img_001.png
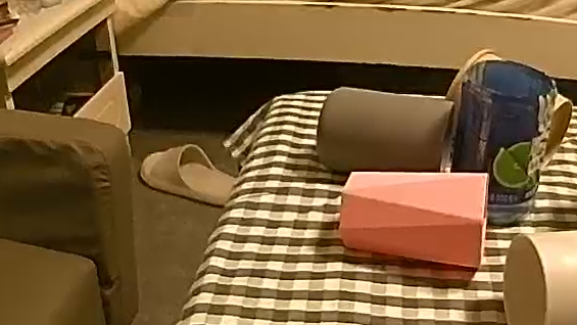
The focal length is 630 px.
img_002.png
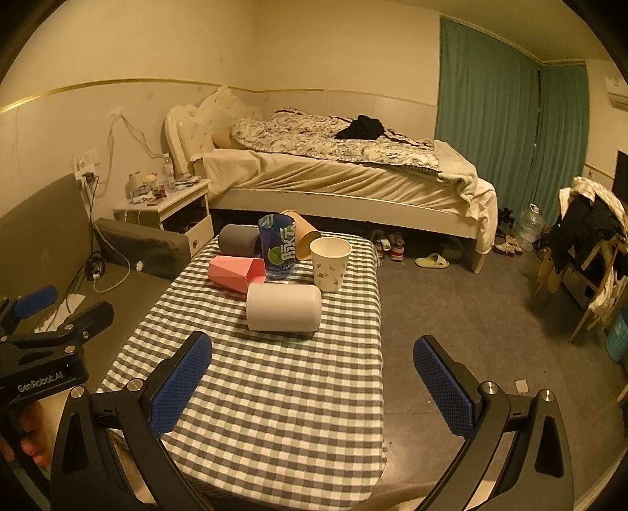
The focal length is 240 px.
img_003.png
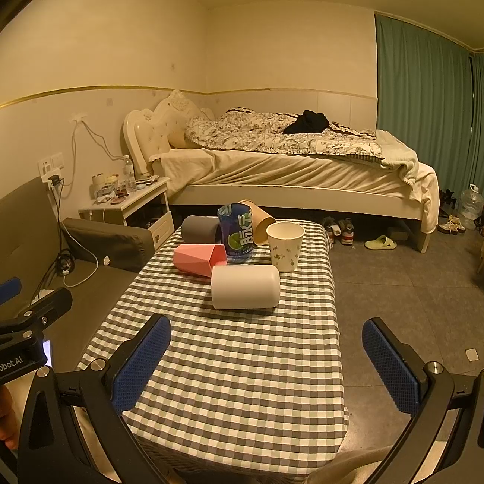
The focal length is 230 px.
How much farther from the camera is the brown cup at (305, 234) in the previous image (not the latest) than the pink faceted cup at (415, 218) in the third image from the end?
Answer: 7.4 centimetres
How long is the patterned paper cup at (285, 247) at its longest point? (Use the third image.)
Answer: 10.1 centimetres
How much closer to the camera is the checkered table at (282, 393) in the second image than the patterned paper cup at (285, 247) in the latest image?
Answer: 14.2 centimetres
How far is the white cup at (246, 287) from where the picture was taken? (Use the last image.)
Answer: 33.5 centimetres
